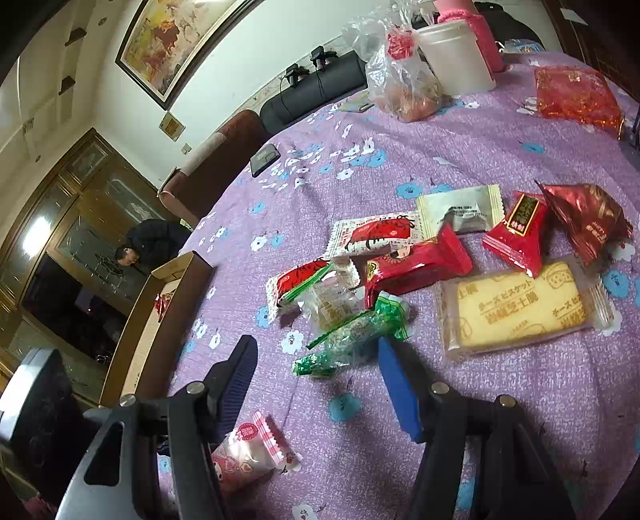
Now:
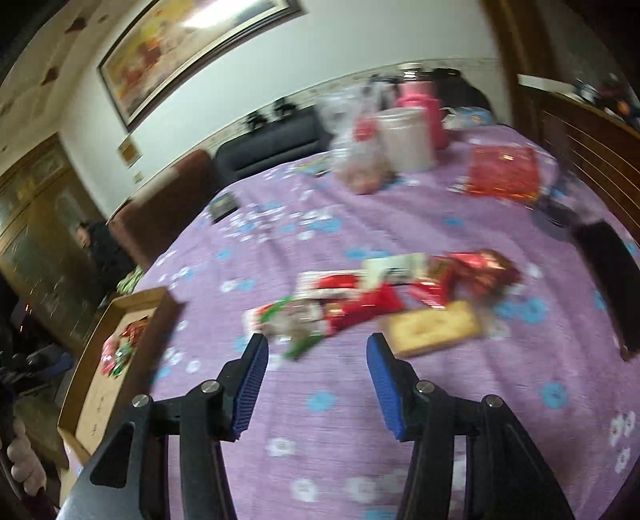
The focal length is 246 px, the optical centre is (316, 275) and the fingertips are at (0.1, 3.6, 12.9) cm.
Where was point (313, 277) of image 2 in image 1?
[352, 225]
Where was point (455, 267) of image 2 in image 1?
[549, 206]
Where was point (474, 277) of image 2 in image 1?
[576, 223]
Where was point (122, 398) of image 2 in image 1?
[143, 376]
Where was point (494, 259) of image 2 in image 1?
[600, 199]
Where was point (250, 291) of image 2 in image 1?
[280, 247]
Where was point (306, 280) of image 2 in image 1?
[343, 230]
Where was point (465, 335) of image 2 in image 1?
[566, 324]
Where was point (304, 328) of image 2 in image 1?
[334, 298]
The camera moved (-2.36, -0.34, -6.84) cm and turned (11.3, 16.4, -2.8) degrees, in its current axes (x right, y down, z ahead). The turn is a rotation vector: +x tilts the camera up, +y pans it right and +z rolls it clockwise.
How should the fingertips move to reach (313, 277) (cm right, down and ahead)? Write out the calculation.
Match in image 1: (352, 225)
Lens distortion: small
Without the rotation = (352, 225) rotated by (-11.3, -16.4, 2.8) degrees = (282, 275)
Shift in x = 282 - 313 = -31 px
Pixels from centre = 282 - 316 = -34 px
Depth = (focal length * move right - pixels from centre * move ahead) / shift = (246 * (-2.36) - (-34) * (-6.84)) / (-31) = (-580.56 - 232.56) / (-31) = -813.12 / (-31) = 26.2 cm
Right of the camera ~ -0.2 cm
Down from the camera ~ 0.1 cm
Offset = (right, down, depth) - fingertips = (-0.2, 0.1, 26.2) - (0.1, 3.6, 12.9) = (-0.3, -3.5, 13.3) cm
Is that point where the fingertips would close? no
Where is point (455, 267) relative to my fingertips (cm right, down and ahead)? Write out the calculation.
Match in image 1: (549, 206)
Lens distortion: too large to triangulate
Depth ~ 17.4 cm
Right of the camera ~ 11.2 cm
Down from the camera ~ -0.7 cm
Offset = (right, down, depth) - fingertips = (11.2, -0.7, 17.4) - (0.1, 3.6, 12.9) = (11.1, -4.3, 4.5) cm
Is that point where the fingertips would close? no
